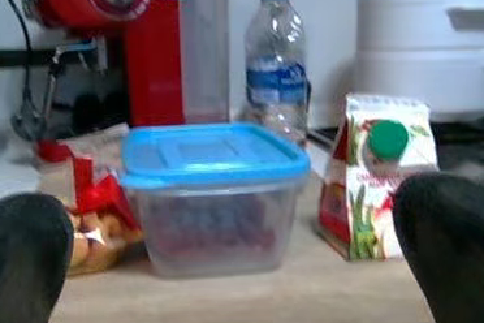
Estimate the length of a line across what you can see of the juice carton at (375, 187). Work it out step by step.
Real size ≈ 12.3 cm
Opposite edges: (355, 259), (401, 98)
Apparent size = √((401 − 355)² + (259 − 98)²) = 167 px
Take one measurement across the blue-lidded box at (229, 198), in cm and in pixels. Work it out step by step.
Real size ≈ 10.5 cm
Opposite edges: (134, 204), (298, 194)
Apparent size = √((298 − 134)² + (204 − 194)²) = 164 px
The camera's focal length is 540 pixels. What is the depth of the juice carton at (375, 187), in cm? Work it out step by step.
Distance = focal length × real size / apparent size = 540 × 12.3 / 167 = 39.8 cm
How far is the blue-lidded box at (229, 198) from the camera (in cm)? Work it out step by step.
Distance = focal length × real size / apparent size = 540 × 10.5 / 164 = 34.6 cm
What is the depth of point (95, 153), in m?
0.647
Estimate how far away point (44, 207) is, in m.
0.090
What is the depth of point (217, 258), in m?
0.359
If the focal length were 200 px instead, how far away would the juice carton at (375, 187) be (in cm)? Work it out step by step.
Distance = focal length × real size / apparent size = 200 × 12.3 / 167 = 14.7 cm
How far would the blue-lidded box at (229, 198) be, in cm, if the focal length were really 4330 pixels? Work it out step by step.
Distance = focal length × real size / apparent size = 4330 × 10.5 / 164 = 277.2 cm
